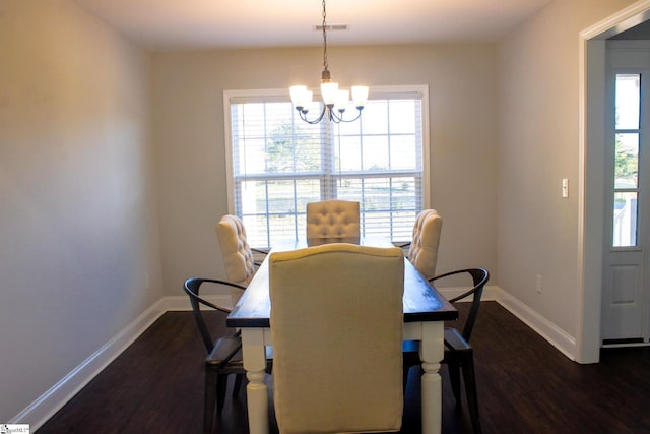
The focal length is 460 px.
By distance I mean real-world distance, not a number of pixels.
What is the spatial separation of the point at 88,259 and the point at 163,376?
2.98 feet

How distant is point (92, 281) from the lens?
307 cm

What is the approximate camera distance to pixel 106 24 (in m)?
3.40

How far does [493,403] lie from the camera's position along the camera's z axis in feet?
8.29

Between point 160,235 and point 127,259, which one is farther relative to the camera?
point 160,235

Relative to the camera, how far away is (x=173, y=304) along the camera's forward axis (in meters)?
4.42

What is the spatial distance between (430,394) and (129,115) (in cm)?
317

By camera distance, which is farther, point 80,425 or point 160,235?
point 160,235

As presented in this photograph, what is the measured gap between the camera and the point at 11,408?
7.36 ft

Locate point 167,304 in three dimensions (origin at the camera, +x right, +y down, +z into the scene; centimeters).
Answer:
(-151, 84, 441)

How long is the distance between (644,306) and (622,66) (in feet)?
5.42

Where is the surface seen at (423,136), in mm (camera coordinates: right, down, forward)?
(915, -749, 4309)

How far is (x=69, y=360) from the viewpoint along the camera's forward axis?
2.75 m

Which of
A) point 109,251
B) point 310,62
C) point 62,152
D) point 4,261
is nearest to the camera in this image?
point 4,261

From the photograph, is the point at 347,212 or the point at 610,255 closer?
the point at 610,255

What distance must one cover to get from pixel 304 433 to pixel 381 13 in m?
2.87

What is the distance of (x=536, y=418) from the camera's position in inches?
93.0

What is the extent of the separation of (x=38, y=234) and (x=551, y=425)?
286cm

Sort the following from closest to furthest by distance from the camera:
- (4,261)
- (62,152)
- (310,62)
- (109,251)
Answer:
(4,261) → (62,152) → (109,251) → (310,62)

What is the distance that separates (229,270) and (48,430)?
3.97ft

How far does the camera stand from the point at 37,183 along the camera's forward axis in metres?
2.51

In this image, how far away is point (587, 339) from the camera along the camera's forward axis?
296 centimetres

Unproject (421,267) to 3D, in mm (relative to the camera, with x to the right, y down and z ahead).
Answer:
(606, 317, 2881)
